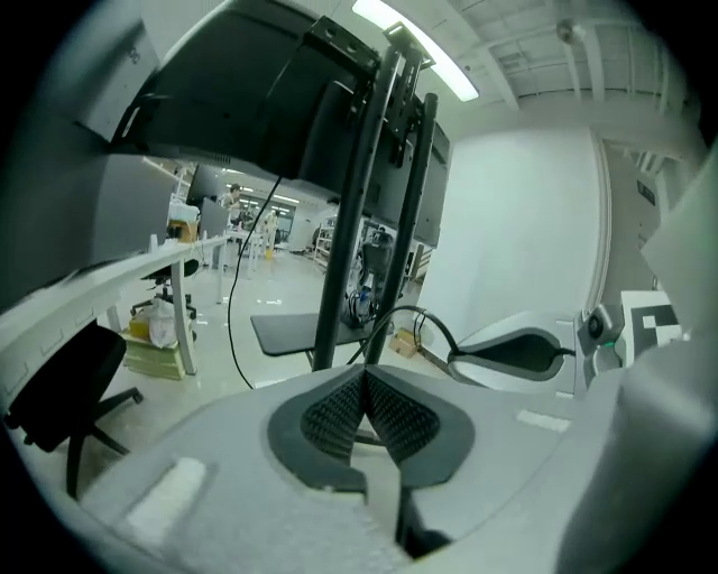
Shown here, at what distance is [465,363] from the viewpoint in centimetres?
11.2

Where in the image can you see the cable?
[420,317]

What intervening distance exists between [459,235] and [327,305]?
154.2cm

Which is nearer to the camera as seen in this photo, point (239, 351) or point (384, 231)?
point (239, 351)

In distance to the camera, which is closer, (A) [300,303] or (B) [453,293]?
(B) [453,293]

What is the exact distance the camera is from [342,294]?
0.35 meters

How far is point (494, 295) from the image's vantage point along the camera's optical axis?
1132 millimetres

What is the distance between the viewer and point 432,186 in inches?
26.26

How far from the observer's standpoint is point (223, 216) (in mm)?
1128

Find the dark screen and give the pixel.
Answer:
[259, 102]

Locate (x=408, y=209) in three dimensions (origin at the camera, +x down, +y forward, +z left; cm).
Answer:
(-20.8, 44.1, -13.5)

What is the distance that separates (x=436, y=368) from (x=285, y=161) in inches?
70.61

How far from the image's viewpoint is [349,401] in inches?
3.26

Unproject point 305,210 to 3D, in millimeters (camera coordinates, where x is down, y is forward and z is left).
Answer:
(-2075, 4439, 1553)

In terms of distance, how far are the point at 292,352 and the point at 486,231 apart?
1609 millimetres

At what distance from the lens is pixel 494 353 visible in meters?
0.11

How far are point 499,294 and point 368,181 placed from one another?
135.6 centimetres

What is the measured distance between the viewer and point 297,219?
4.40 metres

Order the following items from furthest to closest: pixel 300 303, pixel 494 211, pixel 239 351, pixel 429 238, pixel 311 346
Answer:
pixel 300 303 → pixel 494 211 → pixel 239 351 → pixel 429 238 → pixel 311 346
